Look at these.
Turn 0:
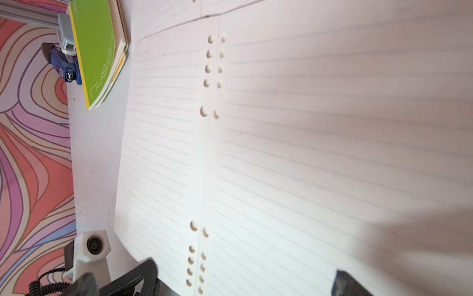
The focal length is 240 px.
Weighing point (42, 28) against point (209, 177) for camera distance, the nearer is point (209, 177).
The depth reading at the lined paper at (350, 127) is twelve centimetres.
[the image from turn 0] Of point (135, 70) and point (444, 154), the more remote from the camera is point (135, 70).
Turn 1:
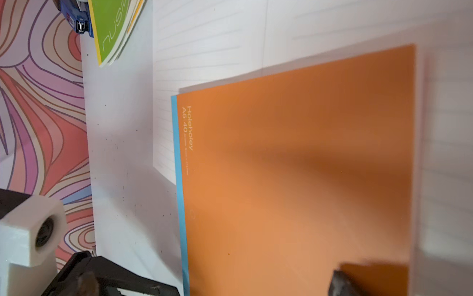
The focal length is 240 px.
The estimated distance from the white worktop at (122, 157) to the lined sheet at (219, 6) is twenty-eight centimetres.
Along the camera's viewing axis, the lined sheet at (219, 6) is fifteen centimetres out.
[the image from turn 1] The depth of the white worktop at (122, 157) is thirty-six centimetres.
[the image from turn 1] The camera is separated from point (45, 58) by fifty-nine centimetres.
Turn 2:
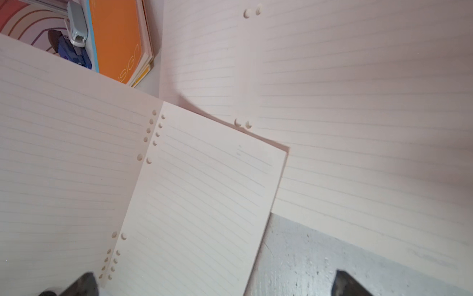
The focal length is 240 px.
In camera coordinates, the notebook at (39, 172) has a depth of twenty centimetres.
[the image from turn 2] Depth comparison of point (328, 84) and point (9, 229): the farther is point (9, 229).
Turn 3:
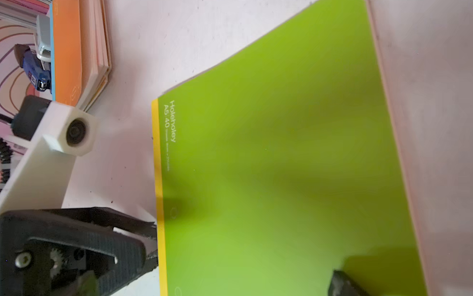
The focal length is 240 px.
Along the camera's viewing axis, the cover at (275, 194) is twelve centimetres out.
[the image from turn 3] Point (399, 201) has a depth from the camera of nine centimetres.
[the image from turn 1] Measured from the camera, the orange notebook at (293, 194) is twelve centimetres away.
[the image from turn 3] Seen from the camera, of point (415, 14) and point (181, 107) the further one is point (181, 107).
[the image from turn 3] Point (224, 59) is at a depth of fifteen centimetres.
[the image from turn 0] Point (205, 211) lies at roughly nineteen centimetres from the camera.
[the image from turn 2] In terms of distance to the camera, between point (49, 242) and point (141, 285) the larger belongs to point (141, 285).
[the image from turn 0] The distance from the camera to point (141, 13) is twenty-seven centimetres.
